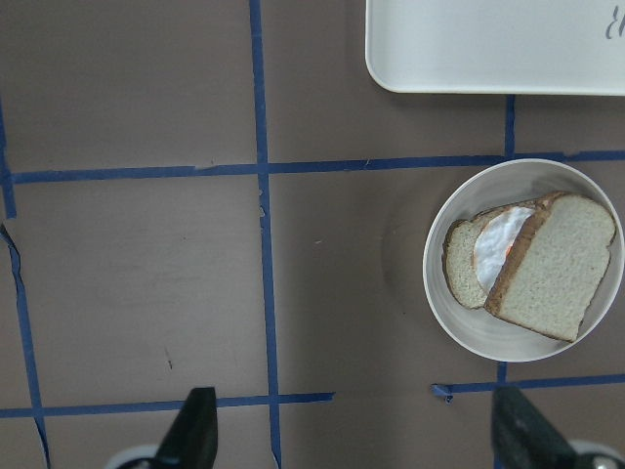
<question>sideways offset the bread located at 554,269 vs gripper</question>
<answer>208 mm to the right</answer>
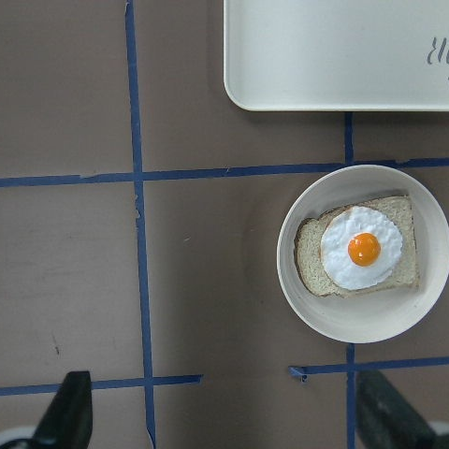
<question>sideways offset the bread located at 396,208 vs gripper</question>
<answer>219 mm to the right</answer>
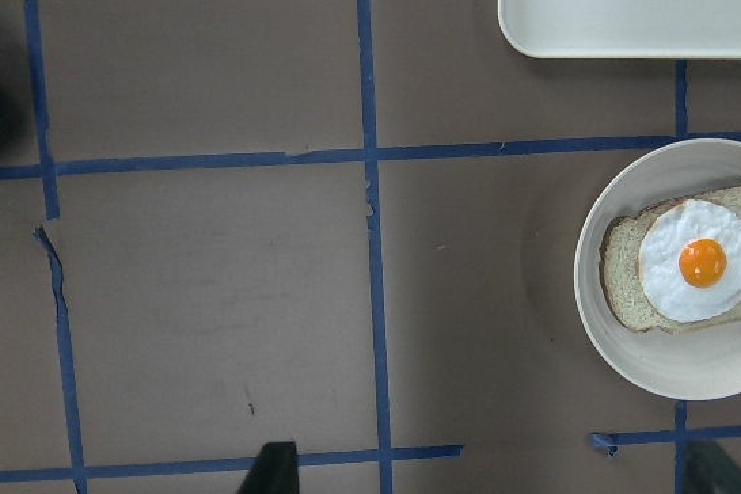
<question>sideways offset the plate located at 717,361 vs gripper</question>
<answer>208 mm to the right</answer>
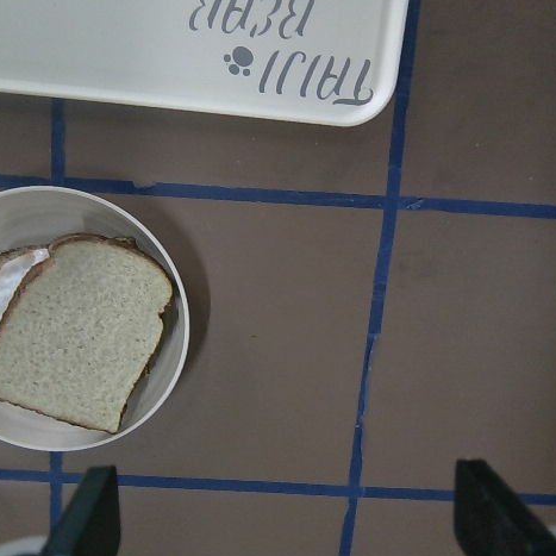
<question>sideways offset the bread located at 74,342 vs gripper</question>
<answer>130 mm to the left</answer>
